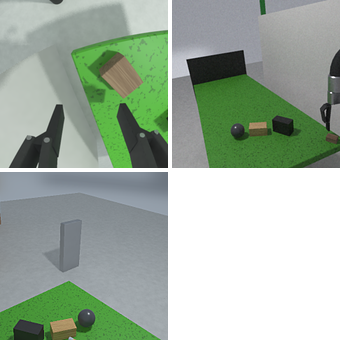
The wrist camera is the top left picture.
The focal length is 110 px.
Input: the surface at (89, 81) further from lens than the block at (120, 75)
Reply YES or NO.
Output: YES.
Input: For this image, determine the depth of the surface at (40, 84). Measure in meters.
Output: Around 0.419 m.
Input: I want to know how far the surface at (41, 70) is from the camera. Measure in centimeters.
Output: About 45.6 cm.
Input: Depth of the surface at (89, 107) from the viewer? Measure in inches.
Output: 40.0 in, roughly.
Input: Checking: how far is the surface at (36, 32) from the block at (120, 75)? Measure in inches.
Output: About 31.7 in, straight-line.
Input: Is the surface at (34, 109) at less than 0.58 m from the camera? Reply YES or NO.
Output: YES.
